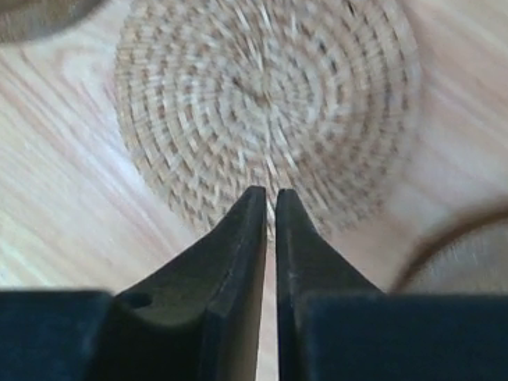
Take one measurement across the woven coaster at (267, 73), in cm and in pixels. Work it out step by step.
True size ≈ 9.7 cm
Opposite edges: (114, 75), (419, 85)
Size in pixels = sqrt((419 - 114)^2 + (85 - 75)^2) = 305 px
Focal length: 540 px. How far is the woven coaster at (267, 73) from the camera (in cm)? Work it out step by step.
Depth = focal length * true size / size in pixels = 540 * 9.7 / 305 = 17.2 cm
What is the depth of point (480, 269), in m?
0.169
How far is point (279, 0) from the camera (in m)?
0.161
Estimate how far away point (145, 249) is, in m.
0.191
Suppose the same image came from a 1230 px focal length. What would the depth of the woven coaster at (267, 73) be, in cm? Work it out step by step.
Depth = focal length * true size / size in pixels = 1230 * 9.7 / 305 = 39.1 cm
